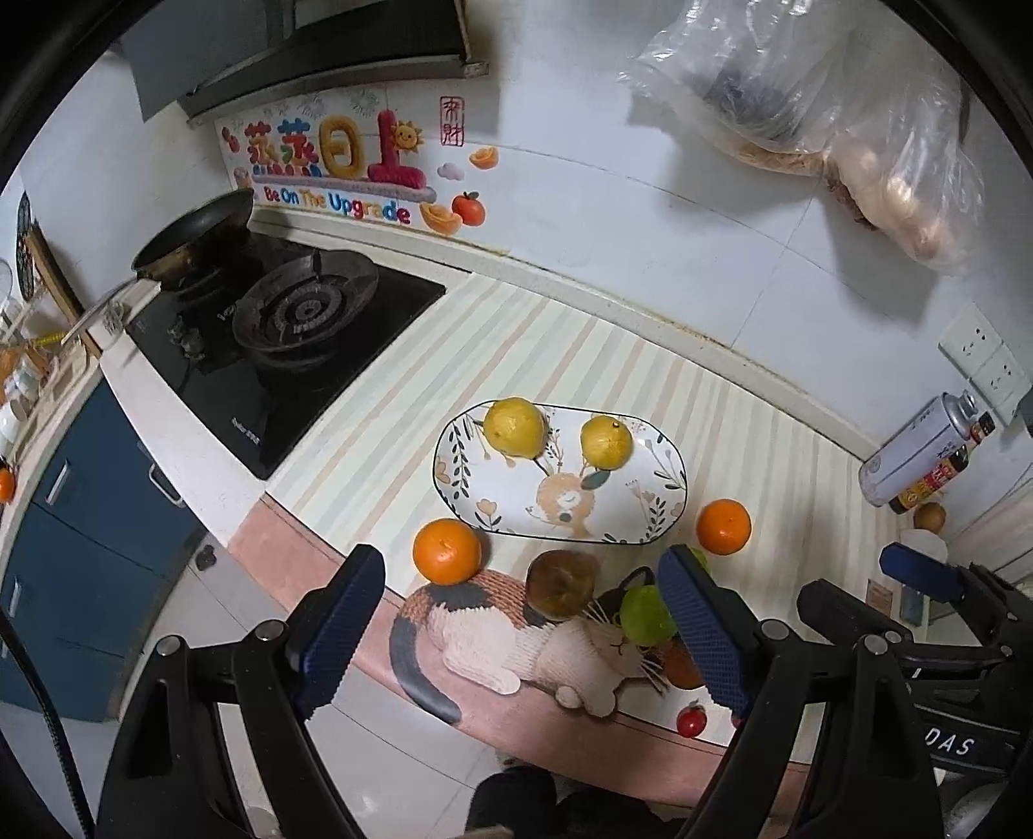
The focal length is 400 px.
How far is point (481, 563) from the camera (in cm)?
38.7
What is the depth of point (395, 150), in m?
0.494
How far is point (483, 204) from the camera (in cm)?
52.8
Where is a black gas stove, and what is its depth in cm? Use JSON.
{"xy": [259, 371], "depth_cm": 49.3}
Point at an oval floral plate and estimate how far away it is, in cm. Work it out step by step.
Pixel: (550, 496)
Opposite edges: (433, 461), (685, 485)
Size in pixels = √((685 - 433)² + (485 - 461)²) = 253 px
Real size ≈ 28.1 cm
Depth = focal length · real size / size in pixels = 400 · 28.1 / 253 = 44.4 cm
